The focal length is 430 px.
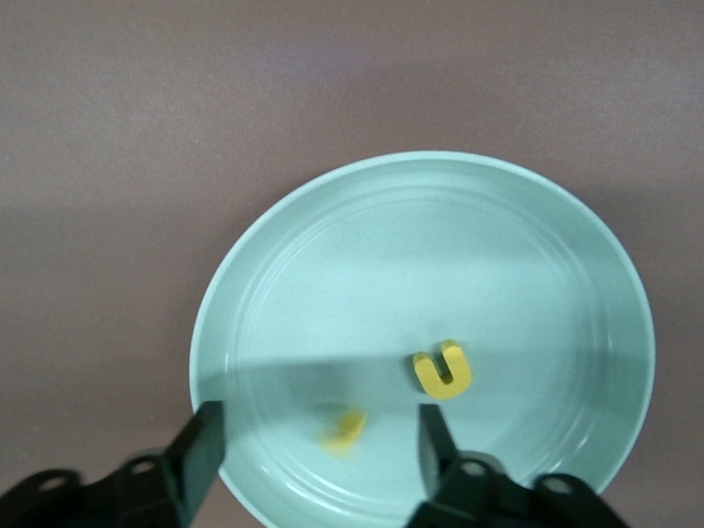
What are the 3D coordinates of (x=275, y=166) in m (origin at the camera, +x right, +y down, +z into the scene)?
(-0.034, -0.043, 0.189)

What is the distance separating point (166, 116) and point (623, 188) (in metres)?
0.204

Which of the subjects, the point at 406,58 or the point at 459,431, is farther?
the point at 459,431

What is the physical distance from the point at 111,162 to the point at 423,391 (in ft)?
0.582

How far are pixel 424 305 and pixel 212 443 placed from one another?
0.106 meters

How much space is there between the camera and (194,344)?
0.177m

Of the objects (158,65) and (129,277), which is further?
(129,277)

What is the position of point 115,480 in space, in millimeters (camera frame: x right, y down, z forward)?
(-60, 55, 107)

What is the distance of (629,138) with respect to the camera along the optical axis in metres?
0.186

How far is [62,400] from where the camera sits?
0.708 ft

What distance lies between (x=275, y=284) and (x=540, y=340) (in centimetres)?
12.5

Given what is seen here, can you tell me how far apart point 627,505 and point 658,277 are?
0.126 m

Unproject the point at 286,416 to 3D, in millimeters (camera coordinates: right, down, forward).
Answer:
(-32, 74, 208)

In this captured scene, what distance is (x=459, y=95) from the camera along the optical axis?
0.599 ft

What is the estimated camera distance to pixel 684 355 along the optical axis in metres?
0.209

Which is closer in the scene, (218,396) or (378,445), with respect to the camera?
(218,396)

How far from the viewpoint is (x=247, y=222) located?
0.195m

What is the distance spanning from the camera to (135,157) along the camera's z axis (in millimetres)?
189

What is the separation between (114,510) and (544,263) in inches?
6.97

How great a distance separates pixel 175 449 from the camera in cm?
12.1

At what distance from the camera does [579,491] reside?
100 millimetres
